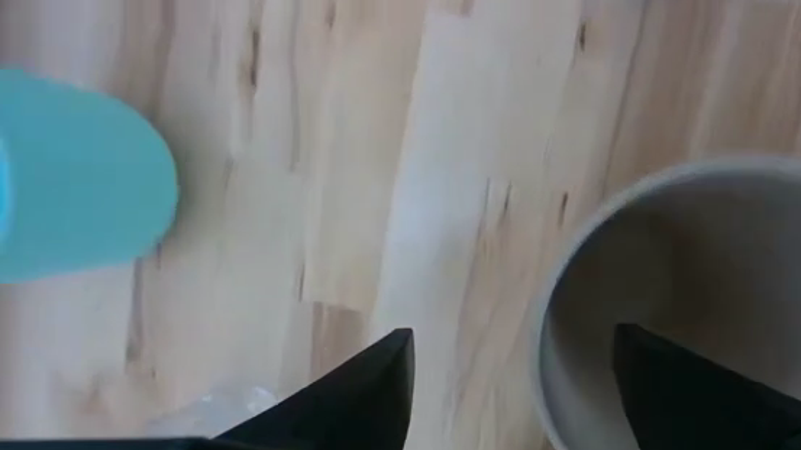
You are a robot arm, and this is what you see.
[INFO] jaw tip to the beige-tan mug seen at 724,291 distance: 12.3 centimeters.
